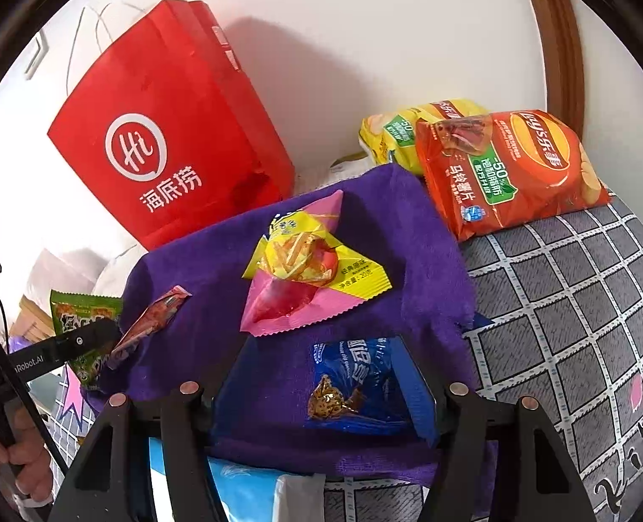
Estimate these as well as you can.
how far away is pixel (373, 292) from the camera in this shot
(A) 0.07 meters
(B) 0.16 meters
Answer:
(B) 0.16 meters
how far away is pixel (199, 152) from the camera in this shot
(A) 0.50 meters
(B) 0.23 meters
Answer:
(B) 0.23 meters
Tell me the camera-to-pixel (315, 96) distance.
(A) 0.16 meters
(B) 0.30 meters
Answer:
(B) 0.30 meters
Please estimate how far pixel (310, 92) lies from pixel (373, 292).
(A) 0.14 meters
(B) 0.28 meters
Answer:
(B) 0.28 meters
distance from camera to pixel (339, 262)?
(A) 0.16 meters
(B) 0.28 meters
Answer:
(A) 0.16 meters
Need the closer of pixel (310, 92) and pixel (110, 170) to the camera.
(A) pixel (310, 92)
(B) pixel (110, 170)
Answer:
(B) pixel (110, 170)
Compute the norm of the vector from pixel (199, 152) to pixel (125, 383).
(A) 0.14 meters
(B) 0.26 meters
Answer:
(B) 0.26 meters
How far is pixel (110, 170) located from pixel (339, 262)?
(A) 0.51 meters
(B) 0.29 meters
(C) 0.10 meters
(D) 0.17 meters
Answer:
(B) 0.29 meters
